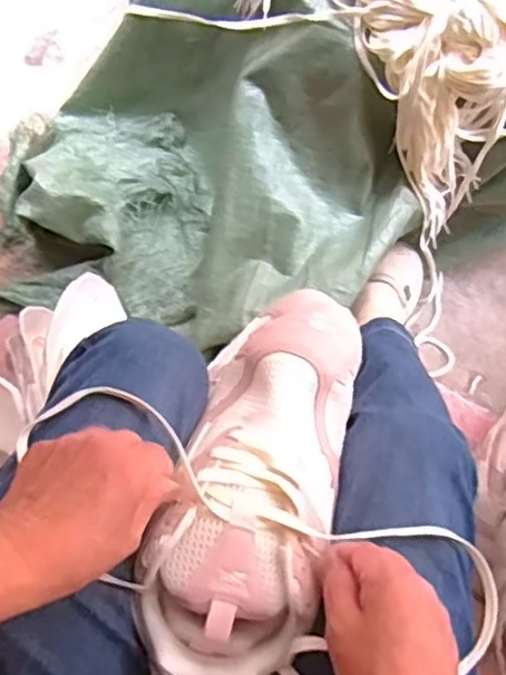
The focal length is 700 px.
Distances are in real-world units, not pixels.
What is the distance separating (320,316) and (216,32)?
522 millimetres

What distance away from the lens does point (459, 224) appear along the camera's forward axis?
3.151ft

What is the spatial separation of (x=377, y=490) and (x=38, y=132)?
0.713 metres

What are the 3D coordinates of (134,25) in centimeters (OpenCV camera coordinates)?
(-15.1, -39.7, 86.9)

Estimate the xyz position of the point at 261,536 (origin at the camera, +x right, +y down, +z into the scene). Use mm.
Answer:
(5, 121, 432)

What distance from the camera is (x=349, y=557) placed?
0.419 meters

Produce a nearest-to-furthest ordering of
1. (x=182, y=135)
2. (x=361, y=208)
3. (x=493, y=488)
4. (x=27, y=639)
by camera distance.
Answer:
(x=27, y=639) < (x=493, y=488) < (x=361, y=208) < (x=182, y=135)

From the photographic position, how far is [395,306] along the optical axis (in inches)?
34.41

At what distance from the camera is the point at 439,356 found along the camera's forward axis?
951 mm

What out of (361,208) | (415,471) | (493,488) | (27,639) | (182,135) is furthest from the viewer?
(182,135)

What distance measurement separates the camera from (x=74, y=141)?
92.8 centimetres

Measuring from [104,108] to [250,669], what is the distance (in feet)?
2.499

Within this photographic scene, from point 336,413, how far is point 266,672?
0.559 ft

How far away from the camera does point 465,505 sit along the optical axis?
18.85 inches

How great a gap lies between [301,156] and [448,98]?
0.601 feet

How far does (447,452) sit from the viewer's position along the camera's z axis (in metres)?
0.487

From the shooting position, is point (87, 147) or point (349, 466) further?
point (87, 147)

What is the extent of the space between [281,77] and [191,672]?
637 mm

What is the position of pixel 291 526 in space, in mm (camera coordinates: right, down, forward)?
(24, 116, 439)

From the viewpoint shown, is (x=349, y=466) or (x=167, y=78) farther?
(x=167, y=78)

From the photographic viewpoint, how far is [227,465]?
444 mm

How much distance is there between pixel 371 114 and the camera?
842 millimetres

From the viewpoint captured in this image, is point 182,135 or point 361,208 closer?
point 361,208
